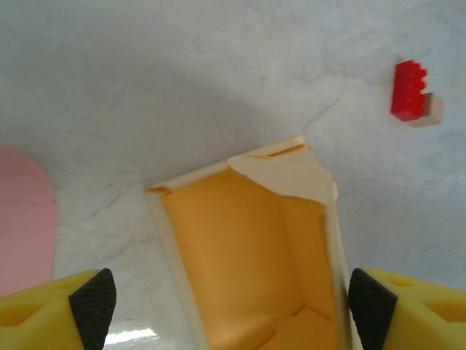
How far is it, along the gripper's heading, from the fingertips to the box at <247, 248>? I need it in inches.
4.1
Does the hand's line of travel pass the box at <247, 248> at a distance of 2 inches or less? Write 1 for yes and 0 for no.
0
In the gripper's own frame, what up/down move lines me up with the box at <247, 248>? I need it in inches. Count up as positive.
-2.9
